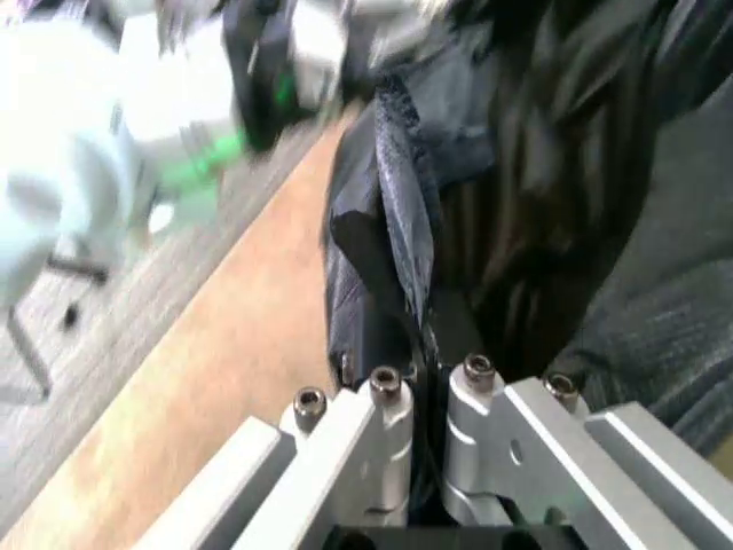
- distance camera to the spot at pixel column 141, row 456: 27.5 inches
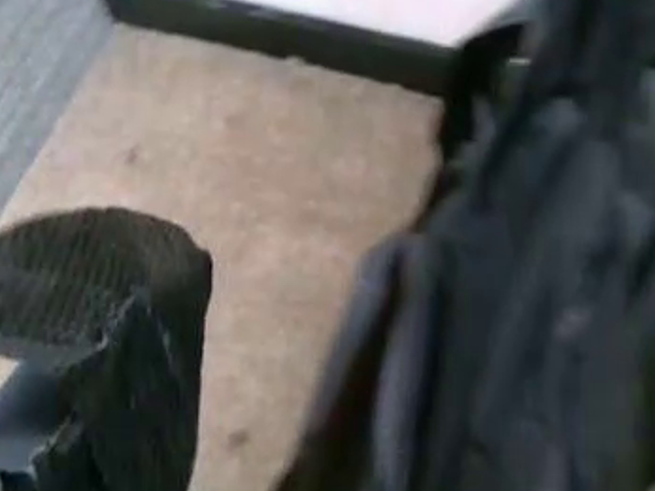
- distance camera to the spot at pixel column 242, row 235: 24.6 inches
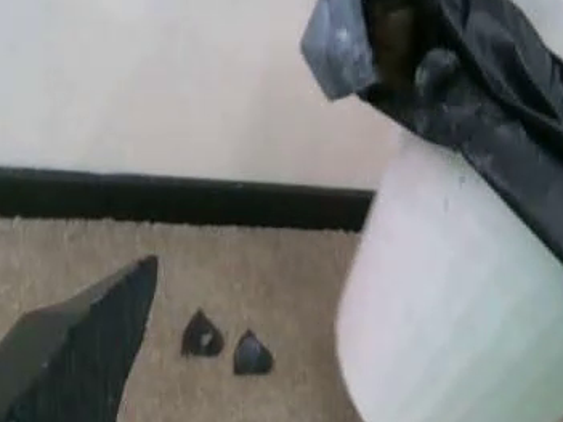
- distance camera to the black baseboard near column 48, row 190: 23.9 inches
